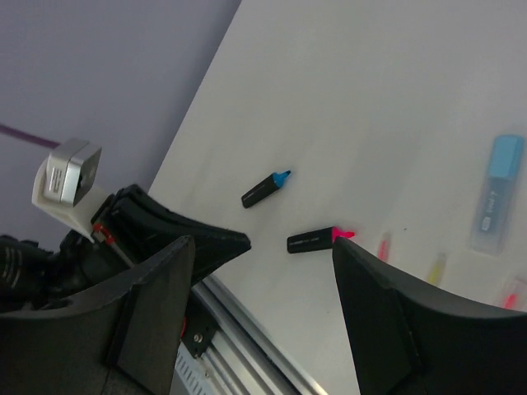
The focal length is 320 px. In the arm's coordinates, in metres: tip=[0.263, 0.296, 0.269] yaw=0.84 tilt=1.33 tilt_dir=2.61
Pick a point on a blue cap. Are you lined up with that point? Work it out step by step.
Blue cap: at (507, 148)
Going straight down, the gripper lands at: (423, 289)
Offset right in the picture ≈ 0.102 m
Offset up in the picture ≈ 0.120 m
Picture right, in the arm's axes = (cos(yaw), sin(yaw)) = (cos(0.84), sin(0.84)) = (0.667, 0.745)
Picture up, in the arm's axes = (-sin(yaw), cos(yaw)) = (-0.745, 0.667)
Move = offset right × picture right + offset up × picture up = 0.102 × (0.667, 0.745) + 0.120 × (-0.745, 0.667) = (-0.021, 0.156) m
New position = tip + move = (0.263, 0.296) + (-0.021, 0.156) = (0.242, 0.452) m
Distance to move = √((-0.021)² + 0.156²) = 0.157 m
Lined up (within 0.02 m)? 0.157 ≥ 0.02, so no
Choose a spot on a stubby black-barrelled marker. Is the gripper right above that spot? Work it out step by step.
Stubby black-barrelled marker: at (275, 181)
Going straight down, the gripper lands at: (423, 289)
Offset right in the picture ≈ -0.173 m
Offset up in the picture ≈ 0.170 m
Picture right, in the arm's axes = (cos(yaw), sin(yaw)) = (cos(0.84), sin(0.84)) = (0.667, 0.745)
Picture up, in the arm's axes = (-sin(yaw), cos(yaw)) = (-0.745, 0.667)
Move = offset right × picture right + offset up × picture up = -0.173 × (0.667, 0.745) + 0.170 × (-0.745, 0.667) = (-0.242, -0.015) m
New position = tip + move = (0.263, 0.296) + (-0.242, -0.015) = (0.021, 0.281) m
Distance to move = √((-0.242)² + (-0.015)²) = 0.242 m
Lined up (within 0.02 m)? 0.242 ≥ 0.02, so no
